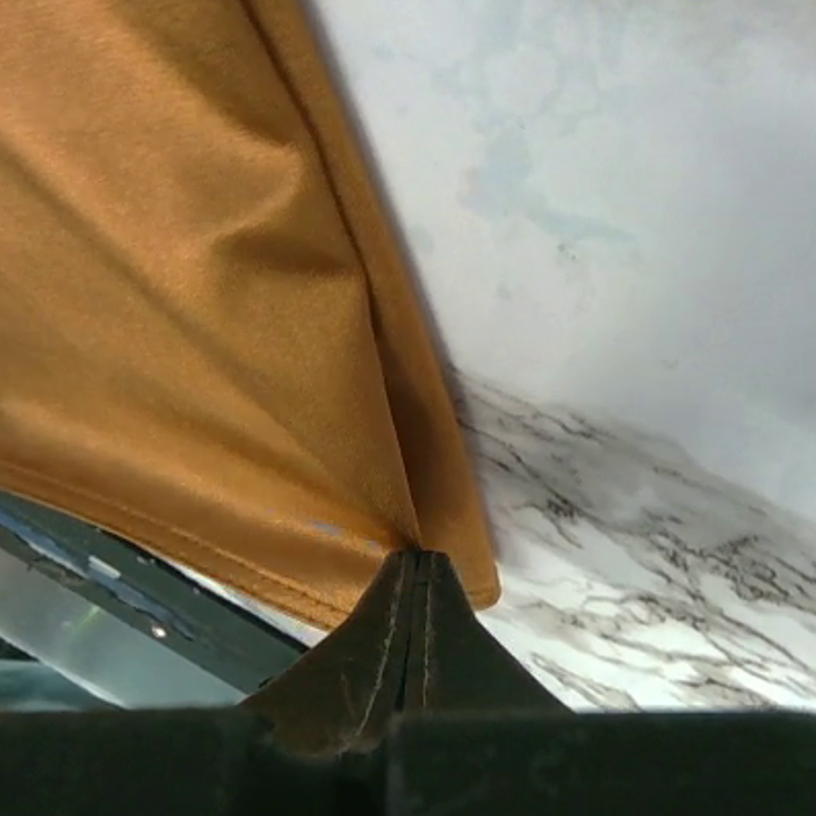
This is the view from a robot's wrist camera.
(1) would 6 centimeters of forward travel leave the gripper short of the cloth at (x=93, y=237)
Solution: Nope
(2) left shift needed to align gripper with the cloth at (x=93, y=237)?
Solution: Yep
